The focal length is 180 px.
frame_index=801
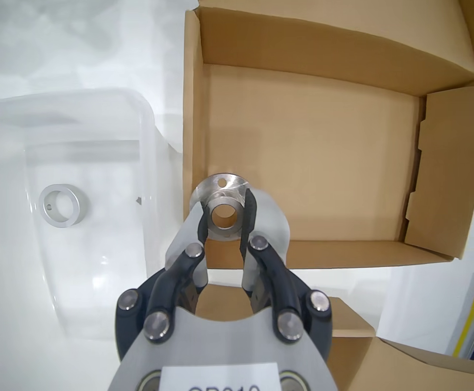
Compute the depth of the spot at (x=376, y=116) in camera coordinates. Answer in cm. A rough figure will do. roughly 22 centimeters
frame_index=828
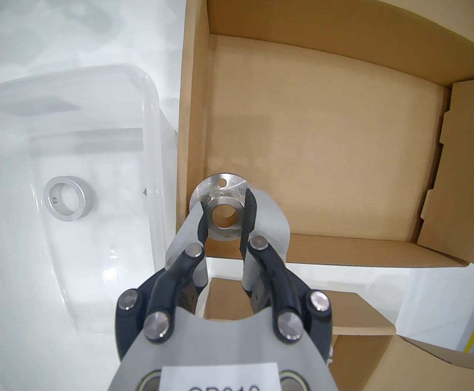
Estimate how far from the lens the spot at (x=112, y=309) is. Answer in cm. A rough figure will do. roughly 24 centimeters
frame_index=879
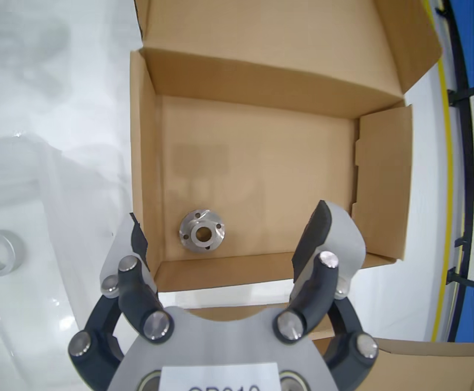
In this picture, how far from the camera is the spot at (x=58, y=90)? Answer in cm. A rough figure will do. roughly 19 centimeters
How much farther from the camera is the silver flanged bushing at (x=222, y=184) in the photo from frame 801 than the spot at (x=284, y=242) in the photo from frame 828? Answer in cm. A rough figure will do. 4 centimeters
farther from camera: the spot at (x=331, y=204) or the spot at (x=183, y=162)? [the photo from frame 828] the spot at (x=331, y=204)
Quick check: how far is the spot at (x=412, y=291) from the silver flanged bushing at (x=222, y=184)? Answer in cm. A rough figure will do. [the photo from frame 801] roughly 37 centimeters
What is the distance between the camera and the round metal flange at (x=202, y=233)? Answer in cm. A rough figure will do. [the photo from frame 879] roughly 22 centimeters
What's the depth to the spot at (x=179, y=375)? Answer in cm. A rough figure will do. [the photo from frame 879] roughly 4 centimeters
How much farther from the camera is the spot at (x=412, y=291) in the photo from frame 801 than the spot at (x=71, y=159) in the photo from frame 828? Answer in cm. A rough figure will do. 7 centimeters
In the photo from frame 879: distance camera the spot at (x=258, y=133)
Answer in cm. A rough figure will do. roughly 24 centimeters
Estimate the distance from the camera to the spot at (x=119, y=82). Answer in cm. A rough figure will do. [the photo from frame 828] roughly 19 centimeters
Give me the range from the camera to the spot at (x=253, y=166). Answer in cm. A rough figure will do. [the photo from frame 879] roughly 24 centimeters
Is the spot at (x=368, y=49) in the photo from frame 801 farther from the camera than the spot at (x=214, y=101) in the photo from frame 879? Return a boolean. false
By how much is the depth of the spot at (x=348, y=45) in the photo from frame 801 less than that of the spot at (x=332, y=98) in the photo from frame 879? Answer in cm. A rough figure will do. 7 centimeters
